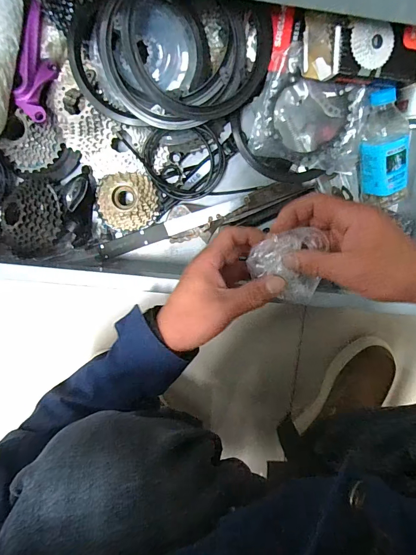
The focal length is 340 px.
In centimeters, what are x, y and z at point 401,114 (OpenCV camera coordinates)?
(27.0, -22.7, 47.5)

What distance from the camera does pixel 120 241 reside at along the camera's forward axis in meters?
0.544

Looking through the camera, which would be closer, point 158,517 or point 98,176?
point 158,517

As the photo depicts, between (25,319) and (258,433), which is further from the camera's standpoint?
(25,319)

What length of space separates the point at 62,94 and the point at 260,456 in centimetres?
68.2

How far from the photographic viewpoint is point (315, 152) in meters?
0.508

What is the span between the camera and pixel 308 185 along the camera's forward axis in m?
0.539

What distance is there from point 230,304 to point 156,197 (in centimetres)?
27.7

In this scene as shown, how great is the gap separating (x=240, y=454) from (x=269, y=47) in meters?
0.663

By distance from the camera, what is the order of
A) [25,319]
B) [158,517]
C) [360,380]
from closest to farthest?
[158,517] → [360,380] → [25,319]

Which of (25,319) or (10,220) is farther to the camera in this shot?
(25,319)

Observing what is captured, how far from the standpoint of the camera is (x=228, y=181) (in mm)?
550

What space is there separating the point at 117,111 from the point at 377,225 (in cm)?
37.0

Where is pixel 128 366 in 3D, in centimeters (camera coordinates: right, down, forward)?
(-7.7, 8.6, 33.1)

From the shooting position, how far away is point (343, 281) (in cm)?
31.7

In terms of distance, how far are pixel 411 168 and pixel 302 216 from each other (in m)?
0.341

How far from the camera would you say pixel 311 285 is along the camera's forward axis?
36.5 cm

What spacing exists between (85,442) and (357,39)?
1.712 ft

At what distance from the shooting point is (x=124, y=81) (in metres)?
0.436

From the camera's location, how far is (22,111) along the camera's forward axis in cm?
47.6

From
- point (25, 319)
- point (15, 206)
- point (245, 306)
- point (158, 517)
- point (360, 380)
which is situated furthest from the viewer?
point (25, 319)

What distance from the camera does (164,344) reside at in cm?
32.9

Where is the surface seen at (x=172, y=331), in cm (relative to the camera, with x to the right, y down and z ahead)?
(-3.4, 5.2, 32.9)
